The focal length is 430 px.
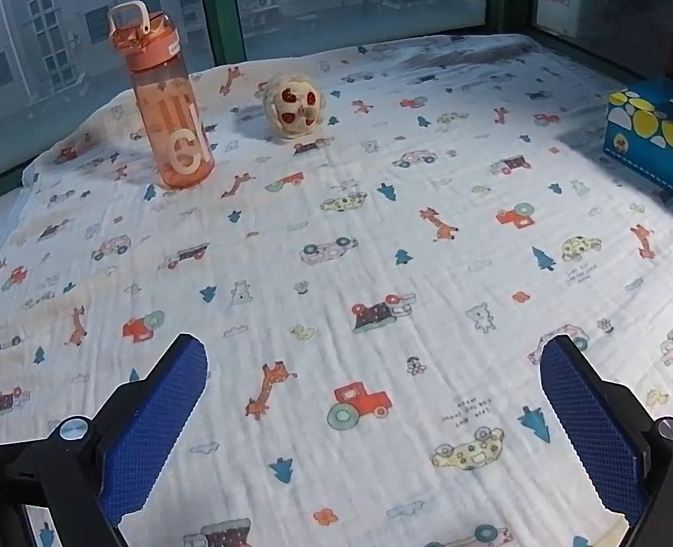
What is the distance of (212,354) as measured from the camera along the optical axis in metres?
0.335

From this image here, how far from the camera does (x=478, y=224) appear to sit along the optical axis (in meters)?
0.398

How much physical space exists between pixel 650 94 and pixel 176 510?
2.116 ft

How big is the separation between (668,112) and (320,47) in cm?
60.2

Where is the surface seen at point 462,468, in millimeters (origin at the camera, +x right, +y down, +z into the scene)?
(77, 127, 245)

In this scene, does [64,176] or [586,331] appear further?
[64,176]

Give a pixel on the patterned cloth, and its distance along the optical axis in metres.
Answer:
(343, 214), 0.434 metres

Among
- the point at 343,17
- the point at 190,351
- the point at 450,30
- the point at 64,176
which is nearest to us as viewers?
the point at 190,351

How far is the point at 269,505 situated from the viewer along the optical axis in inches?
9.68

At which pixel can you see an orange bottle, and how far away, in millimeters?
(167, 105), 430 millimeters

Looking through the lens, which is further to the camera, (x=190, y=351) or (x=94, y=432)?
(x=190, y=351)

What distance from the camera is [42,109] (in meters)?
0.572

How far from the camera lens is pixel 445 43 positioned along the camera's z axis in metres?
0.738

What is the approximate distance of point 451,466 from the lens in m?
0.248

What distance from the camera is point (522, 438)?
25.0 cm

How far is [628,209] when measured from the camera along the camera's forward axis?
38.0 cm

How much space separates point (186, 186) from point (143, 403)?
18.17 inches

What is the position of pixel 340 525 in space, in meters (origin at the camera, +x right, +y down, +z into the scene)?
(-0.001, 0.157, 0.232)

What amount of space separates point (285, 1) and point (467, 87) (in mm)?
351
